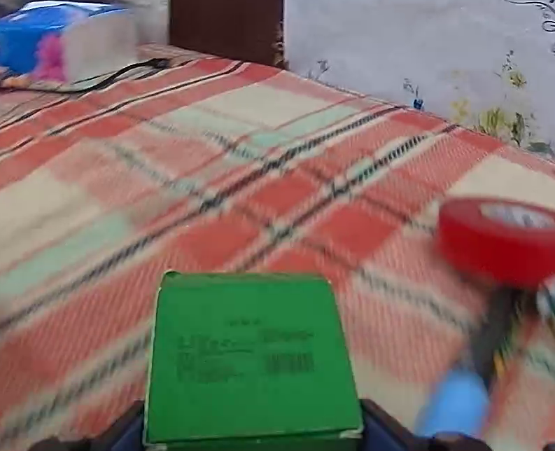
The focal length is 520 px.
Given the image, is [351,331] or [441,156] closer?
[351,331]

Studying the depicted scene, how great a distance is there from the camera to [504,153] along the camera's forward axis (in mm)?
323

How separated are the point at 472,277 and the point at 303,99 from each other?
219mm

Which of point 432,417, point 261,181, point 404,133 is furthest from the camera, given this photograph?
point 404,133

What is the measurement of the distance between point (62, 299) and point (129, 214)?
63 mm

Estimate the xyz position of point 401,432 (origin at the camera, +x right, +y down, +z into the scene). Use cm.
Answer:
(2.8, 4.5, 10.6)

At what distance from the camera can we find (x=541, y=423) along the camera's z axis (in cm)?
14.7

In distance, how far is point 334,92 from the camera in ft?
1.332

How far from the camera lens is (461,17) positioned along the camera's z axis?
349mm

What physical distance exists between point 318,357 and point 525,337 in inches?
3.93

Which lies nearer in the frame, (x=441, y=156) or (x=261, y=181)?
(x=261, y=181)

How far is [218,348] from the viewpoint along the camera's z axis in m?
0.131

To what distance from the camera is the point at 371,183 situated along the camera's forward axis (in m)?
0.272

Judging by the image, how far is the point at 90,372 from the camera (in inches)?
6.37

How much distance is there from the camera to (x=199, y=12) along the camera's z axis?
0.512 meters

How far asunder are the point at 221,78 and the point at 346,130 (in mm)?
146

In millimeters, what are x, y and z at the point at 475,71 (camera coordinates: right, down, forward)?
(148, -119, 361)

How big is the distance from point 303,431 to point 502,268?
11.3 centimetres

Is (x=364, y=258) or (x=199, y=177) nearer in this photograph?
(x=364, y=258)

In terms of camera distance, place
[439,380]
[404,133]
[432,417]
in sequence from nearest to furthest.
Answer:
1. [432,417]
2. [439,380]
3. [404,133]

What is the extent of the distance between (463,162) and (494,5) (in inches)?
5.21

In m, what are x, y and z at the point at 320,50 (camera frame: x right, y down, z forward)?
(0.039, -0.155, 0.440)

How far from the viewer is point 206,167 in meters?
0.284
